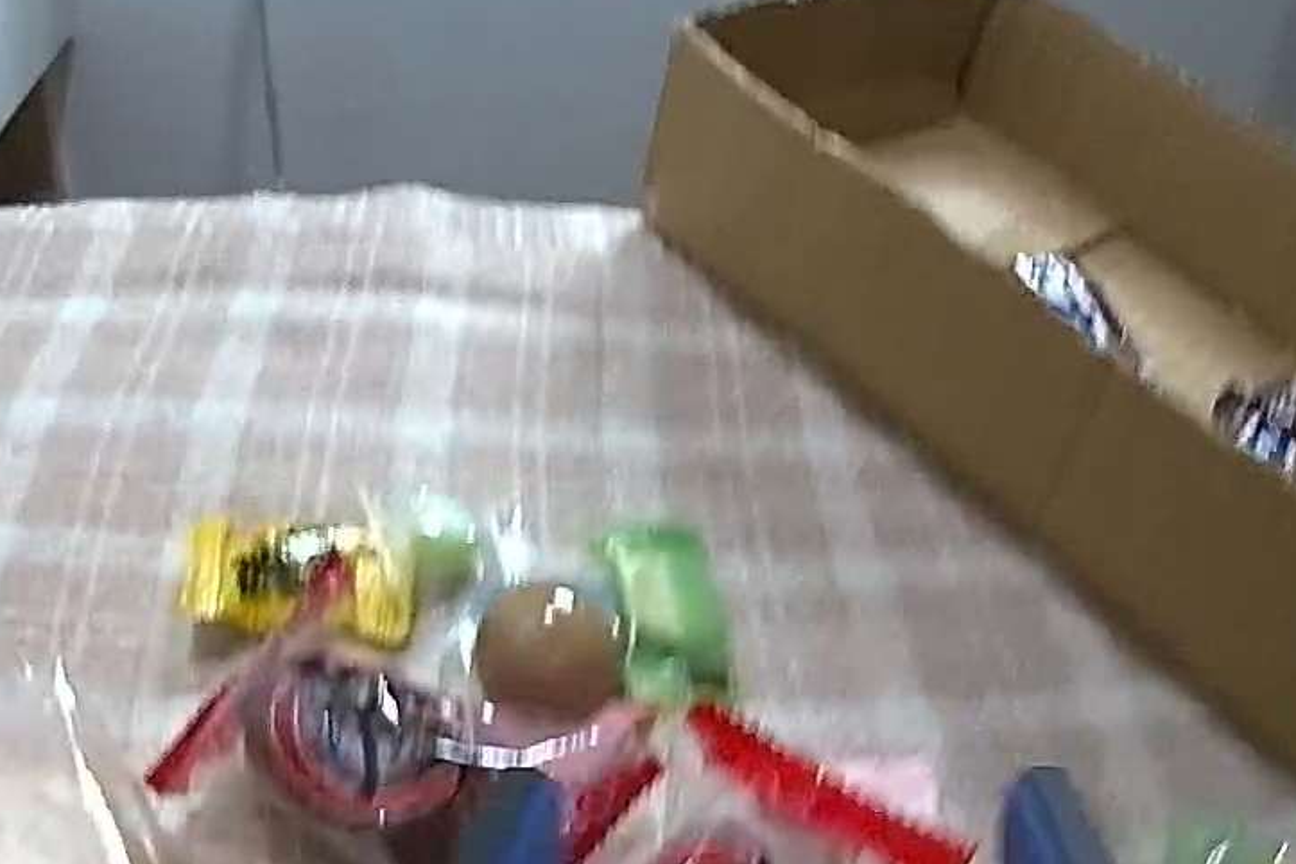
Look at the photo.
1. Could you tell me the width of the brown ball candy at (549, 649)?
approximately 0.027 m
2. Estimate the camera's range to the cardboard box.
approximately 0.246 m
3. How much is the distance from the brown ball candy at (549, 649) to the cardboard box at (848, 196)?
approximately 0.124 m
